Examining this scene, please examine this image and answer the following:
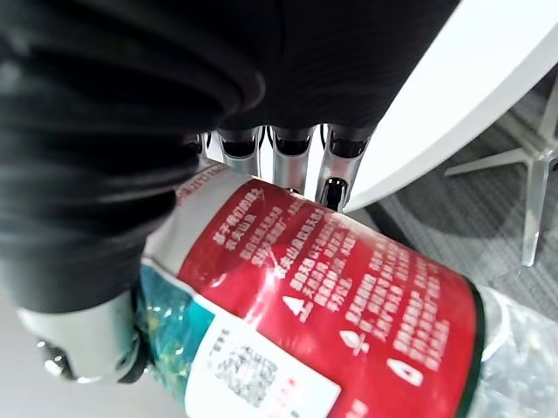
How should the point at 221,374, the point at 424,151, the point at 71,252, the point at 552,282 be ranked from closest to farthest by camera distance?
the point at 71,252 < the point at 221,374 < the point at 424,151 < the point at 552,282

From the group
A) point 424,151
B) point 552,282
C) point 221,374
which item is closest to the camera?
point 221,374

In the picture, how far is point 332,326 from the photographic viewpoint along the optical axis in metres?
0.07

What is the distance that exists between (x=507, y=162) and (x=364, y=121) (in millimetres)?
716

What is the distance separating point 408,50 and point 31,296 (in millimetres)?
89

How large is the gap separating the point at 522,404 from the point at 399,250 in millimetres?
47

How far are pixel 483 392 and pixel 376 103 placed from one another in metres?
0.08

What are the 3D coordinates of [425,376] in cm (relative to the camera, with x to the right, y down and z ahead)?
(3.7, 3.8, 6.4)

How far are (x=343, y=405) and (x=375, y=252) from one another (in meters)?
0.04

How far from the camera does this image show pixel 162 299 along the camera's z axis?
0.07m

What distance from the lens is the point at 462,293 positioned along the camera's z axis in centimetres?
7.8

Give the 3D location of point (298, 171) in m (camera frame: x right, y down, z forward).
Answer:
(0.015, -0.026, 0.140)

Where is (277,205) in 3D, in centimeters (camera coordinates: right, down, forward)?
(0.2, -0.5, 8.5)

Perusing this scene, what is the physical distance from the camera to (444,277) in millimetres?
82

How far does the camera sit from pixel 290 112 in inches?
2.86

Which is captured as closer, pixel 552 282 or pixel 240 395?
pixel 240 395

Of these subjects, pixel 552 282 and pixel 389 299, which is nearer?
pixel 389 299

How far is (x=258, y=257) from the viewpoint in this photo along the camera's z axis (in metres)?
0.08

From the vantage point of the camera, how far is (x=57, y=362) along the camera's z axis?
64mm

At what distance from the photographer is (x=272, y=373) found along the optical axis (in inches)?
2.55

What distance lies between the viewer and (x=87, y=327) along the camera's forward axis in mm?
61

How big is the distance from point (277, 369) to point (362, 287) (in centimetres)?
3.1
